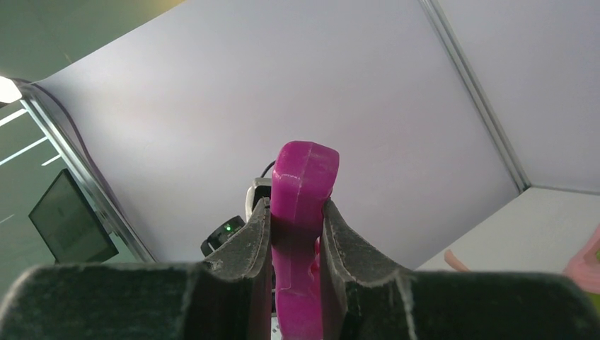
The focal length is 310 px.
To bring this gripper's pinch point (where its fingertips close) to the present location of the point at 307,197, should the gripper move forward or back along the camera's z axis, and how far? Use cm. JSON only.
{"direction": "back", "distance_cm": 3.0}

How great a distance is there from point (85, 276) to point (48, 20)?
2.526m

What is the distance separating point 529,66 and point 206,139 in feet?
2.670

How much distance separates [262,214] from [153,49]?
807 millimetres

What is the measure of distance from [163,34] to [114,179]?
390mm

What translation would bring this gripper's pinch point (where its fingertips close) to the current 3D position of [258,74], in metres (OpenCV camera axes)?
(-0.115, -0.272, 0.660)

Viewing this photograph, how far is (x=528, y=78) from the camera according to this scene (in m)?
0.735

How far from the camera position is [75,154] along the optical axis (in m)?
0.737

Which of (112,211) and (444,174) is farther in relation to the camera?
(444,174)

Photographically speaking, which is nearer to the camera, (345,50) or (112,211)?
(112,211)

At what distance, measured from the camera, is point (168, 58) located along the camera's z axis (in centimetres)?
77.3

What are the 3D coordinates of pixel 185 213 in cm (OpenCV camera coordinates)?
(-31.1, 11.5, 80.6)

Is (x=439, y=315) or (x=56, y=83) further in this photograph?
(x=56, y=83)

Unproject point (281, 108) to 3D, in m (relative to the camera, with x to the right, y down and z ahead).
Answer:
(-0.056, -0.168, 0.826)

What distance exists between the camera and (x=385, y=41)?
85.5 cm

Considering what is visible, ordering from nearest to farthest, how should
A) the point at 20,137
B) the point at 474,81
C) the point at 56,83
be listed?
the point at 56,83, the point at 474,81, the point at 20,137

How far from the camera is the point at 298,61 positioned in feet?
2.699

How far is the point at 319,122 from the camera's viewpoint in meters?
0.845

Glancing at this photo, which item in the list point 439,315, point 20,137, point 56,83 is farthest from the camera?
point 20,137

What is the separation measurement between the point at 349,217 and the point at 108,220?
2.082 ft

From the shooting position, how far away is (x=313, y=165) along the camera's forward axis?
4.78 inches

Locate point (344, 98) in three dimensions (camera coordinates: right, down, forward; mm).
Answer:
(118, -199, 851)

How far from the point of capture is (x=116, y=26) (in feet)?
6.239

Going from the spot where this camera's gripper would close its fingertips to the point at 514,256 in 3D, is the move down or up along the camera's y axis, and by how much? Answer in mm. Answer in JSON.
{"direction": "down", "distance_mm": 178}

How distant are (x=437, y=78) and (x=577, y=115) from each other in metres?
0.337

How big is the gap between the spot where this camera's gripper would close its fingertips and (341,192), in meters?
0.731

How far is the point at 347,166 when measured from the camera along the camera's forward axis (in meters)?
0.868
